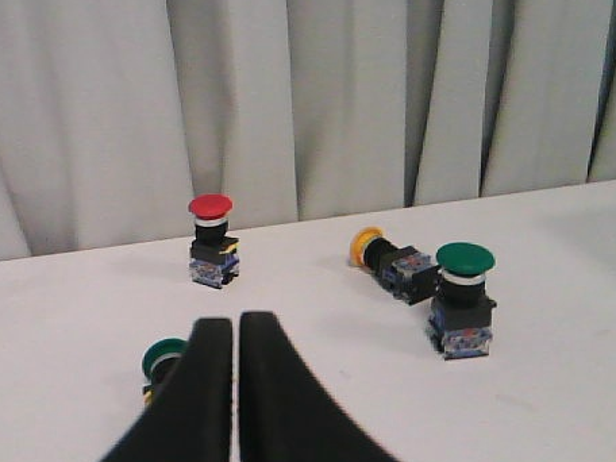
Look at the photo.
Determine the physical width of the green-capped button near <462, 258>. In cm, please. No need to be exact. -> 4
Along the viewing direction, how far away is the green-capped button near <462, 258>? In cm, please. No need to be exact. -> 45
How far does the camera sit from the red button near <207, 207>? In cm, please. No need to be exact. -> 56
